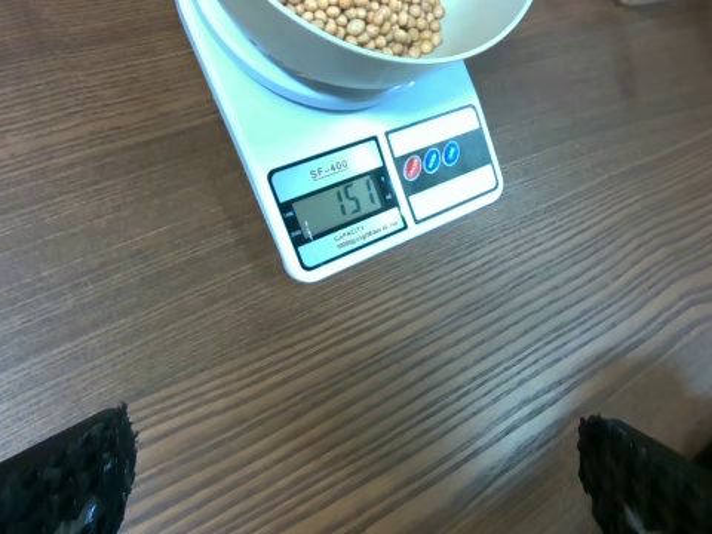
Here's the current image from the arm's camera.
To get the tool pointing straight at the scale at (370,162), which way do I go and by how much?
The move is 0.001 meters right and 0.007 meters up.
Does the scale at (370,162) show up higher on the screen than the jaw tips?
Yes.
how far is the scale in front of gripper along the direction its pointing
Estimated 0.195 meters.
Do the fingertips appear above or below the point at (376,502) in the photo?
In the photo, the fingertips are above the point at (376,502).
